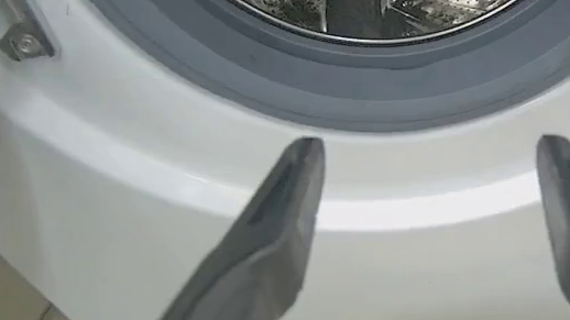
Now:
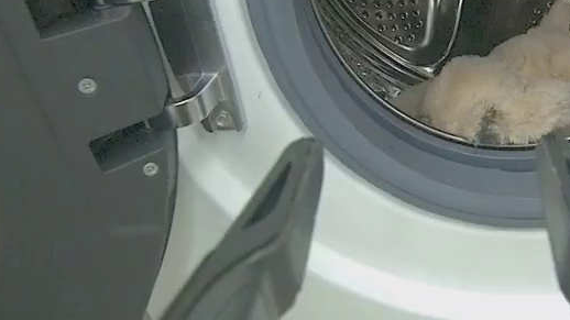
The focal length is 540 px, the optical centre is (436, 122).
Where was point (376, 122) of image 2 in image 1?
[235, 28]
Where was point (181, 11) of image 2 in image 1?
out of view
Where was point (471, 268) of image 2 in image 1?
[362, 177]
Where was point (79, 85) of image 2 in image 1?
out of view
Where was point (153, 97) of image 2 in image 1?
out of view
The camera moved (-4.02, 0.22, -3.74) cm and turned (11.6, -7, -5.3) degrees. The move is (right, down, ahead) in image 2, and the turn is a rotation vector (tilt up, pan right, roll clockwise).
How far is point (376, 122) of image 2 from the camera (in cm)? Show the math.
Match in image 1: (235, 28)
Lens distortion: small
With the camera's turn undone = (235, 28) rotated by (-11.6, 7, 5.3) degrees = (314, 125)
Shift in x = 314 − 376 = -62 px
Pixels from centre = 314 − 436 = -122 px
Depth = (focal length × move right − pixels from centre × move ahead) ÷ shift = (540 × (-4.02) − (-122) × (-3.74)) ÷ (-62) = (-2170.8 − 456.28) ÷ (-62) = -2627.08 ÷ (-62) = 42.4 cm
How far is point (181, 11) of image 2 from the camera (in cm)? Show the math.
Match in image 1: out of view, so can't triangulate
Depth by eye ≈ 31.0 cm
